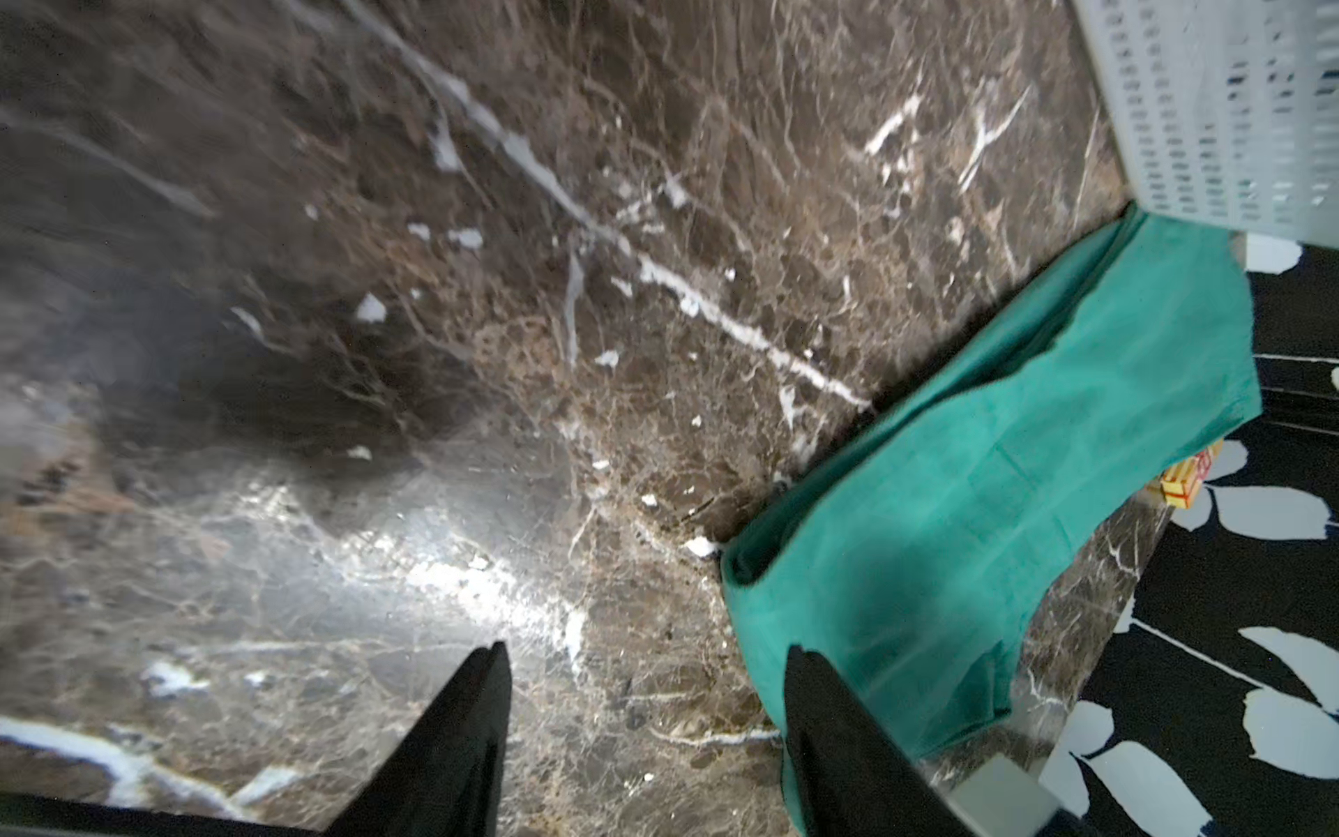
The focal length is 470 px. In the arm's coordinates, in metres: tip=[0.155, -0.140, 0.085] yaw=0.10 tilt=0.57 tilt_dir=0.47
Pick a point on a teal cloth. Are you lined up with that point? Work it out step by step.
Teal cloth: at (899, 565)
Going straight down, the gripper lands at: (544, 514)
Offset right in the picture ≈ 0.187 m
Offset up in the picture ≈ -0.071 m
Picture right, in the arm's axes = (cos(yaw), sin(yaw)) = (cos(0.10), sin(0.10)) = (0.995, 0.100)
Picture up, in the arm's axes = (-sin(yaw), cos(yaw)) = (-0.100, 0.995)
Move = offset right × picture right + offset up × picture up = 0.187 × (0.995, 0.100) + (-0.071) × (-0.100, 0.995) = (0.193, -0.052) m
Target = tip + move = (0.155, -0.140) + (0.193, -0.052) = (0.348, -0.192) m
Distance to move = √(0.193² + (-0.052)²) = 0.200 m
Lined up (within 0.02 m)? 0.200 ≥ 0.02, so no
